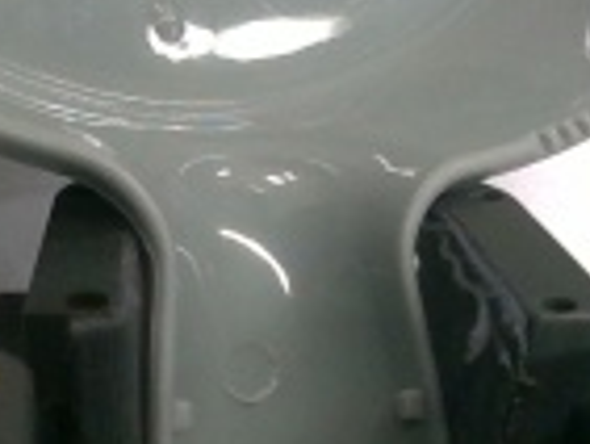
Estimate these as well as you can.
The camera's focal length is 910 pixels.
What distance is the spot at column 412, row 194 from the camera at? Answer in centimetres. 10.3 cm
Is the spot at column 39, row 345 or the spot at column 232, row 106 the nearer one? The spot at column 39, row 345
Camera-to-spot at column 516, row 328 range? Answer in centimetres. 8.4 cm
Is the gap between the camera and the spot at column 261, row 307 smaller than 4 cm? No
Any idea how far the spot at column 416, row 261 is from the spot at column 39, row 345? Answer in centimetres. 4.4 cm
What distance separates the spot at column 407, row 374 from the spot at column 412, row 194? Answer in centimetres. 2.0 cm
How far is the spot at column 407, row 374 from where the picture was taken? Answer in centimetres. 9.5 cm
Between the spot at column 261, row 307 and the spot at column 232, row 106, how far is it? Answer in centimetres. 3.5 cm
